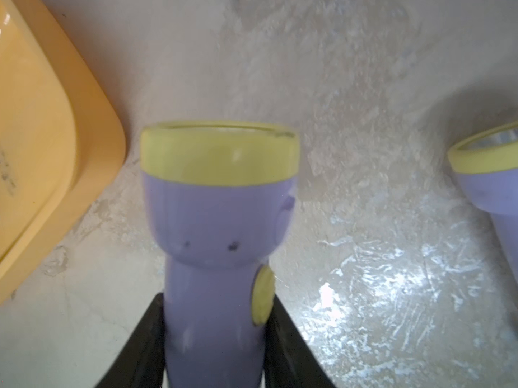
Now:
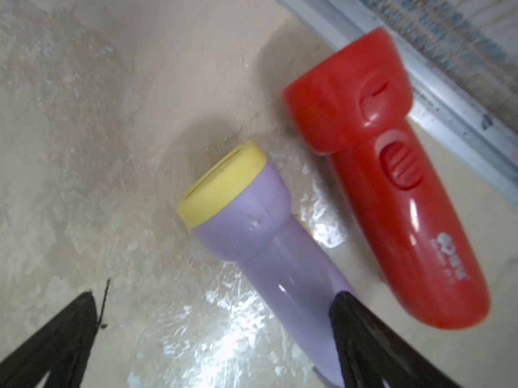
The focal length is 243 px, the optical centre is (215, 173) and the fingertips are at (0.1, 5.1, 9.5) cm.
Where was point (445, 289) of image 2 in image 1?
out of view
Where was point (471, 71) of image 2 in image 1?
out of view
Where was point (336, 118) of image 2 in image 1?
out of view
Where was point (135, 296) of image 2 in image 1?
[352, 224]
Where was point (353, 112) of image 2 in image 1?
out of view
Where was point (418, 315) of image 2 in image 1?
out of view
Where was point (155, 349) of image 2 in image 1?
[355, 273]
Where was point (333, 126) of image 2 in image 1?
out of view
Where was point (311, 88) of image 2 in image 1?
out of view
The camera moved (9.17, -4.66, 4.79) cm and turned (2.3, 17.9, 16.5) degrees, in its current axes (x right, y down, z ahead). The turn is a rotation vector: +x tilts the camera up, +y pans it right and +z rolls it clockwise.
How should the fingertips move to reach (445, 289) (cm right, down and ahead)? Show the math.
Match in image 1: out of view, so can't triangulate
Depth by eye ≈ 9.8 cm
Right of the camera ≈ 9.4 cm
Down from the camera ≈ 4.4 cm
From the fingertips = (right, down, depth) - fingertips = (9.4, 4.4, 9.8) - (0.1, 5.1, 9.5) = (9.3, -0.7, 0.3) cm
Between the fingers? no
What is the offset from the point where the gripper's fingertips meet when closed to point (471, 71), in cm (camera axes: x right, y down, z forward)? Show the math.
Match in image 1: out of view, so can't triangulate
Depth by eye ≈ 15.8 cm
Right of the camera ≈ 16.8 cm
Down from the camera ≈ -6.2 cm
From the fingertips = (right, down, depth) - fingertips = (16.8, -6.2, 15.8) - (0.1, 5.1, 9.5) = (16.7, -11.3, 6.3) cm
Between the fingers? no
